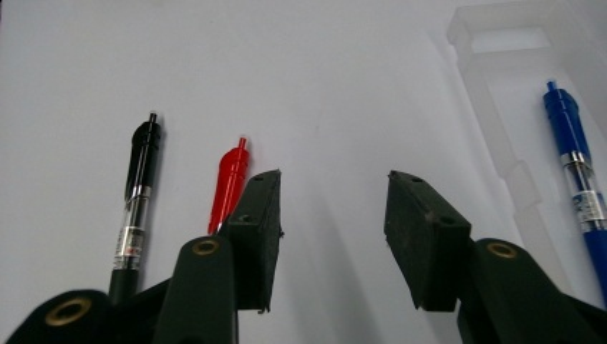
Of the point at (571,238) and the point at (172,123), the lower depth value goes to the point at (571,238).
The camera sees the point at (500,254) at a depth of 0.066 m.
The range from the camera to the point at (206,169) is 0.186 m.
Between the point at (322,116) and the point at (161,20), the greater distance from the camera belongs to the point at (161,20).
